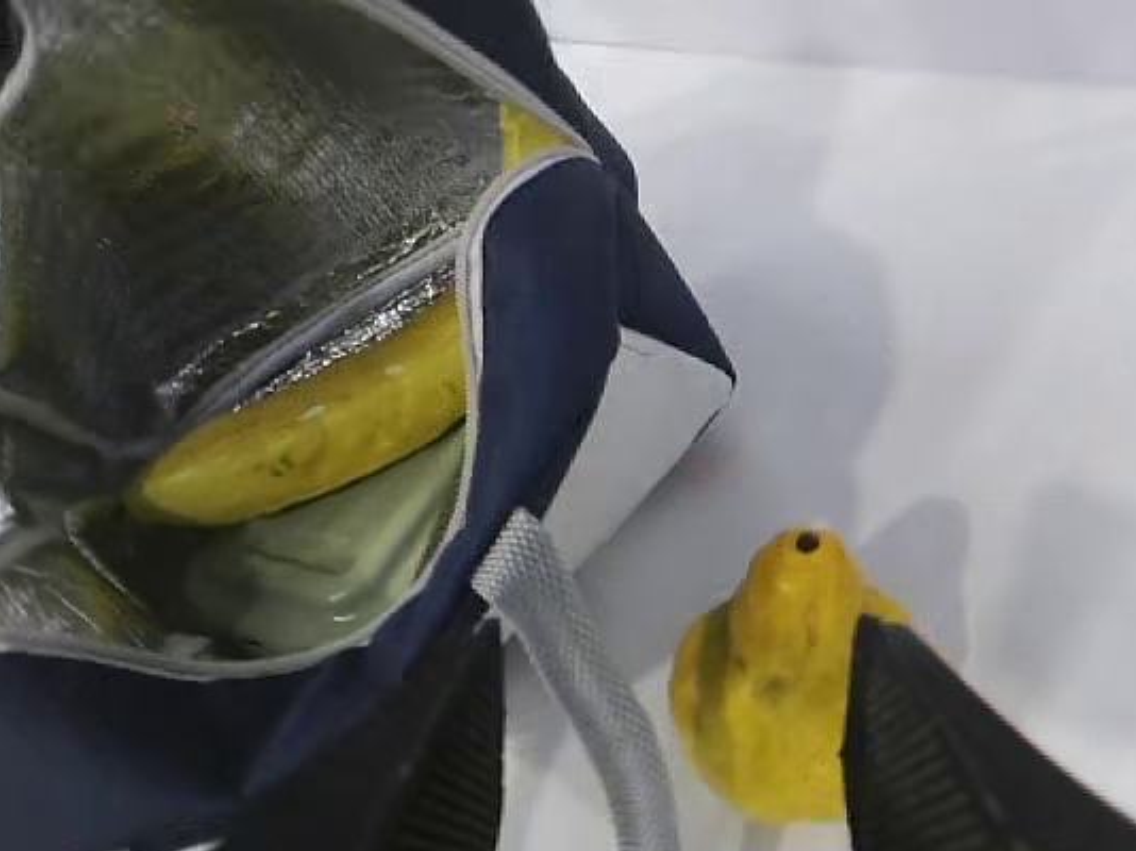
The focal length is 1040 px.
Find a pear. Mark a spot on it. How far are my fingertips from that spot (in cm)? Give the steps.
Where the fingertips would meet: pixel (669, 689), depth ≈ 12.1 cm
Pear: pixel (777, 681), depth ≈ 27.0 cm
Ahead = object depth − fingertip depth = 27.0 − 12.1 = 14.9 cm
Right of the fingertips ≈ 2.7 cm
Down from the fingertips ≈ 2.9 cm
Distance = √(ahead² + right² + down²) = √(14.9² + 2.7² + 2.9²) = 15.4 cm
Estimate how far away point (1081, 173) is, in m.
0.443
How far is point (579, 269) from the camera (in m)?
0.261
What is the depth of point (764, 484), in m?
0.395
